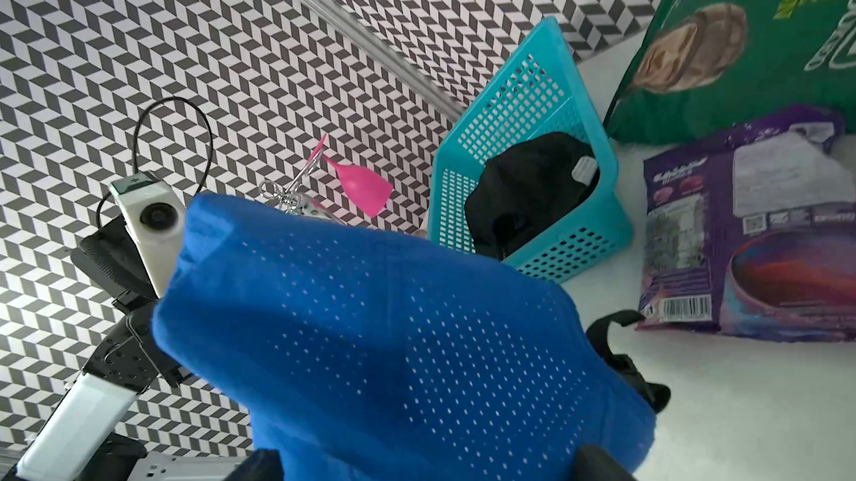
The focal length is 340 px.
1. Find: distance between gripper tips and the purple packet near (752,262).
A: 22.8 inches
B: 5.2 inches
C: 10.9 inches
C
